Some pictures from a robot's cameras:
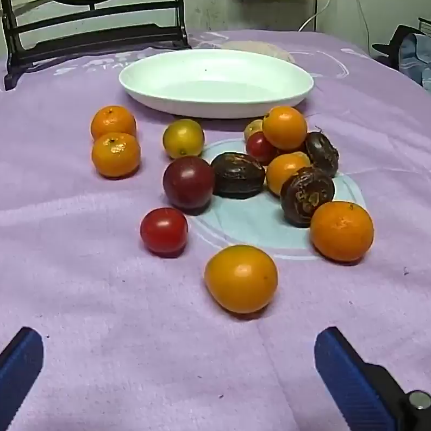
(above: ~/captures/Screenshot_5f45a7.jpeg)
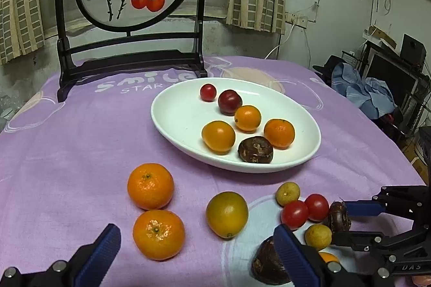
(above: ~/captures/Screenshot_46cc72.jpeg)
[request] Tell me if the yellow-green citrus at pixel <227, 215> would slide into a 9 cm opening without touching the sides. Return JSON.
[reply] {"answer": true}
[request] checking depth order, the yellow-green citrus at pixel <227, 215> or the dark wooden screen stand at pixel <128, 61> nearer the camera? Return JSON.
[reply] {"answer": "yellow-green citrus"}
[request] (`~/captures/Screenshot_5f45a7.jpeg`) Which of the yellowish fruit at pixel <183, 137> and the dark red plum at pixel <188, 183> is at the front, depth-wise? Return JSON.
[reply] {"answer": "dark red plum"}
